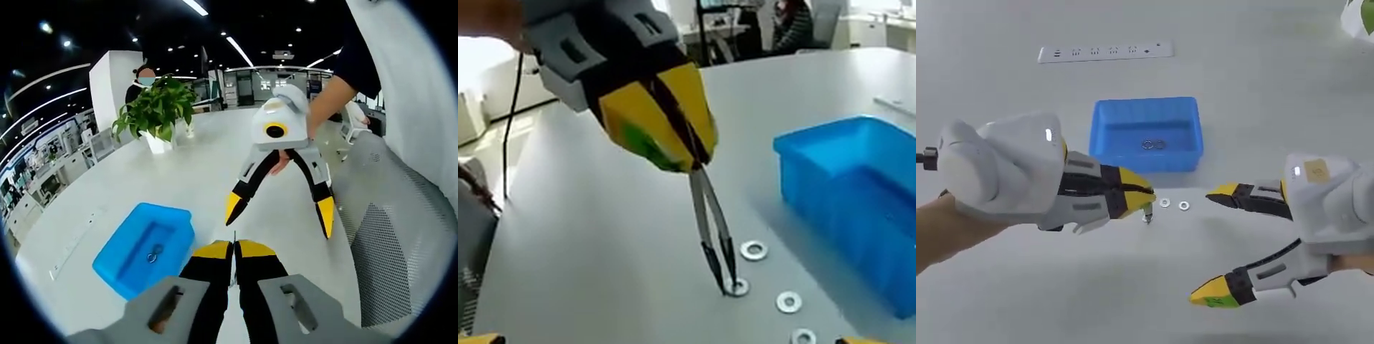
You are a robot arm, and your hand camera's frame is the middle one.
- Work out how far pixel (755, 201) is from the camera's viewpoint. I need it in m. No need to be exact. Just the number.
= 0.27
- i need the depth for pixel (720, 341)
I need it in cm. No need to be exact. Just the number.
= 16
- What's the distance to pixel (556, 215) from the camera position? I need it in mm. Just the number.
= 299
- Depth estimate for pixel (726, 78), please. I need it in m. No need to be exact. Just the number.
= 0.68
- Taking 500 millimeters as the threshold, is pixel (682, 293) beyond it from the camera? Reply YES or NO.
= NO
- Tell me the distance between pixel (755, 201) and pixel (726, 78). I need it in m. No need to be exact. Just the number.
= 0.47
